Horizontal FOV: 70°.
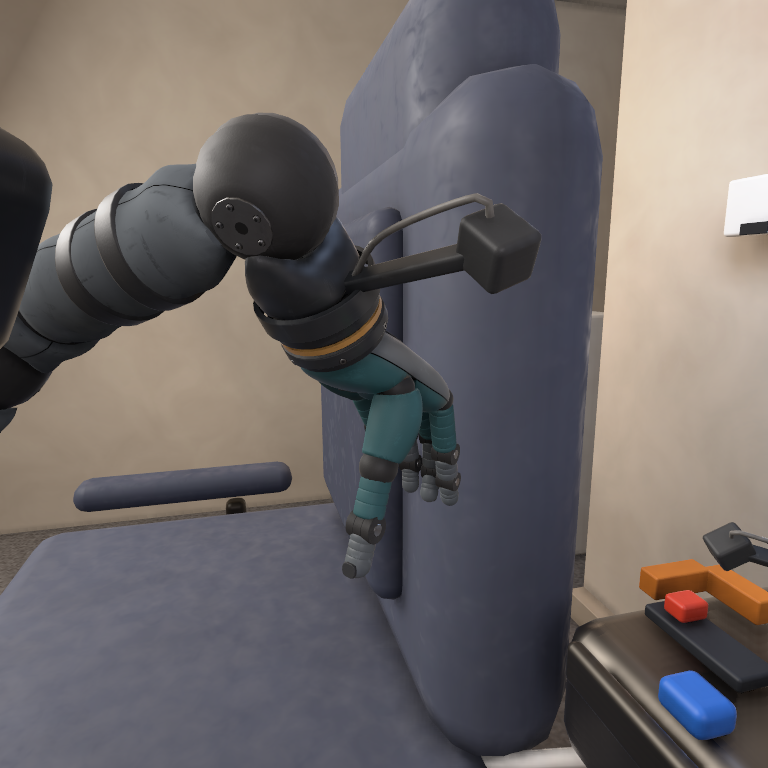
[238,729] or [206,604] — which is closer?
[238,729]

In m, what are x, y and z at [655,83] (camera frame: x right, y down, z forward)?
(0.933, -1.033, 1.876)

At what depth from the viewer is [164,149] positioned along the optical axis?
3.070m

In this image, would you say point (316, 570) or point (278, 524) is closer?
point (316, 570)

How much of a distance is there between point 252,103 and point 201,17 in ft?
1.603

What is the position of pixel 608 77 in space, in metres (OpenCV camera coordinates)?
(1.505, -2.054, 3.658)

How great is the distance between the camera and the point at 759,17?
149.9 centimetres

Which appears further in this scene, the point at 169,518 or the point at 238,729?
the point at 169,518

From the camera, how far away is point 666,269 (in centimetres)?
187.5

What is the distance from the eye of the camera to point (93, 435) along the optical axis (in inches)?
128.49

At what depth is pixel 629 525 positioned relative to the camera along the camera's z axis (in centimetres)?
213.3

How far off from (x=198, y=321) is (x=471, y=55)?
2890 millimetres

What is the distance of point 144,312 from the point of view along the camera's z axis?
292 millimetres

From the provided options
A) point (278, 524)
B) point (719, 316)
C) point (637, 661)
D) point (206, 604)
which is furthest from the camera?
point (719, 316)

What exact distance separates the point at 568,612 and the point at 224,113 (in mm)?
3220

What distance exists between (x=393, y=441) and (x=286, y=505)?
136.49 inches

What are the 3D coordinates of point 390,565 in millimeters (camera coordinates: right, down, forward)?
(10, 285, 856)

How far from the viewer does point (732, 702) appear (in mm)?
525

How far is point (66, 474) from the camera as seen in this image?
3.267 m

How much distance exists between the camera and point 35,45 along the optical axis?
2.829 meters

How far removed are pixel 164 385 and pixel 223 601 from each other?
2.453m

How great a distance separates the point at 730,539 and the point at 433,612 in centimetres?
44.3

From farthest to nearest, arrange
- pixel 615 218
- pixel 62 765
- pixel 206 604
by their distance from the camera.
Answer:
1. pixel 615 218
2. pixel 206 604
3. pixel 62 765
